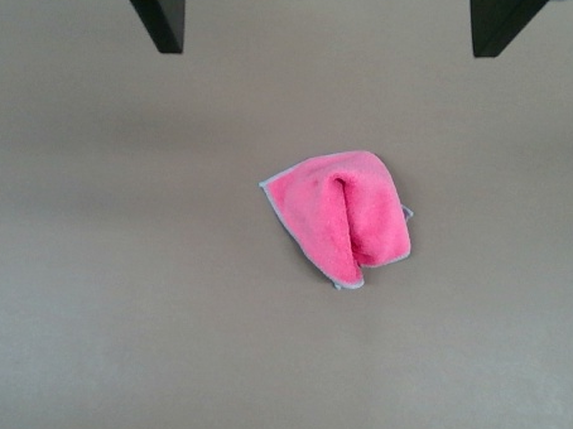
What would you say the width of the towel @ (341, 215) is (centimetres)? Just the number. 12.1
